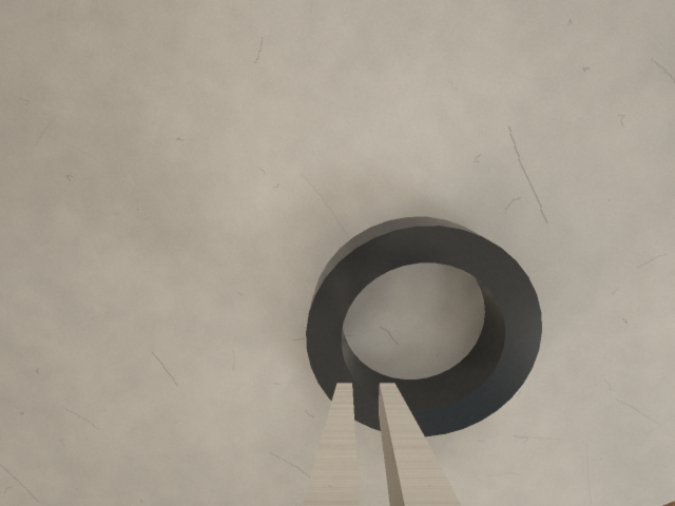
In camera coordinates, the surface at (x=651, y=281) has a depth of 175 millimetres.
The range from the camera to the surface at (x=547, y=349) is 186 millimetres.
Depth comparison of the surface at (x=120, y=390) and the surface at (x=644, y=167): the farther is the surface at (x=120, y=390).
